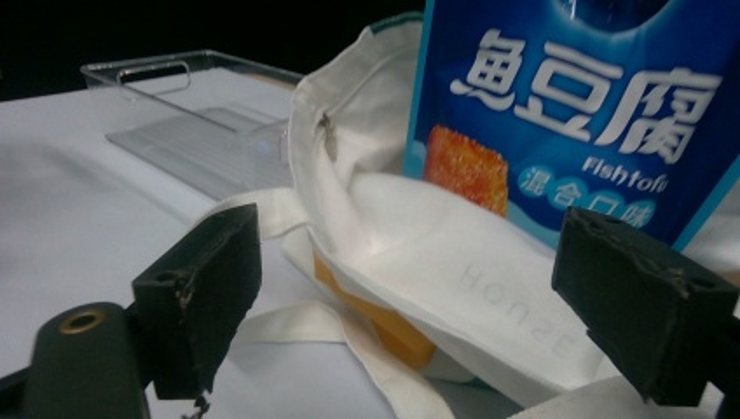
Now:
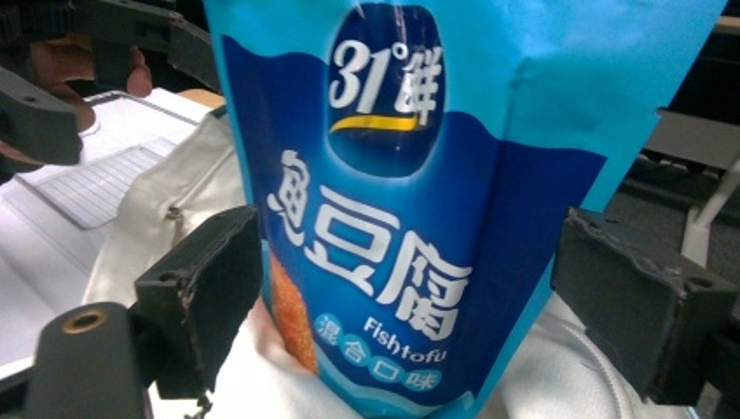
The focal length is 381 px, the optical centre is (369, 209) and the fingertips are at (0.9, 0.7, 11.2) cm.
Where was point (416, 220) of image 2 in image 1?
[649, 58]
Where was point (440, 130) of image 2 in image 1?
out of view
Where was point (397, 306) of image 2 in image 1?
[620, 142]
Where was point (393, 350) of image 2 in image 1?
[618, 180]
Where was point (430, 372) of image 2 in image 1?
[648, 205]
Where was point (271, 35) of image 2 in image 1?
out of view
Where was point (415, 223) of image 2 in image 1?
[647, 61]
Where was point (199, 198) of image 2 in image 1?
[345, 111]
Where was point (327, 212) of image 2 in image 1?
[548, 67]
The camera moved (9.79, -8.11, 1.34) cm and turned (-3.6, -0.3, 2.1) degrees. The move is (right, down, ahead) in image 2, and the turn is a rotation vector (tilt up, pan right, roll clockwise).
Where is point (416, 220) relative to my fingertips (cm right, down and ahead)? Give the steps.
Same point in image 1: (649, 58)
Lens distortion: small
Without the rotation = (649, 58) rotated by (3.6, 0.3, -2.1) degrees = (654, 18)
Parallax in x = 654 − 416 = 238 px
Pixels from centre = 654 − 369 = 285 px
Depth = (focal length × move right − pixels from centre × move ahead) / parallax = (381 × 9.79 − 285 × 1.34) / 238 = (3729.99 − 381.9) / 238 = 3348.09 / 238 = 14.1 cm
Right of the camera = (x − centre x) × depth / focal length = (416 − 369) × 14.1 / 381 = 1.7 cm
Down from the camera = (y − centre y) × depth / focal length = (220 − 209) × 14.1 / 381 = 0.4 cm
Offset = (right, down, depth) − fingertips = (1.7, 0.4, 14.1) − (0.9, 0.7, 11.2) = (0.8, -0.3, 2.9) cm
Between the fingers? no
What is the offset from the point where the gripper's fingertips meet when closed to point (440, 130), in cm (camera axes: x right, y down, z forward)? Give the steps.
Same point in image 1: out of view, so can't triangulate
Depth ≈ 11.8 cm
Right of the camera = (x − centre x) × depth / focal length = (440 − 369) × 11.8 / 381 = 2.2 cm
Down from the camera = (y − centre y) × depth / focal length = (130 − 209) × 11.8 / 381 = -2.4 cm
Offset = (right, down, depth) − fingertips = (2.2, -2.4, 11.8) − (0.9, 0.7, 11.2) = (1.3, -3.1, 0.6) cm
Between the fingers? no
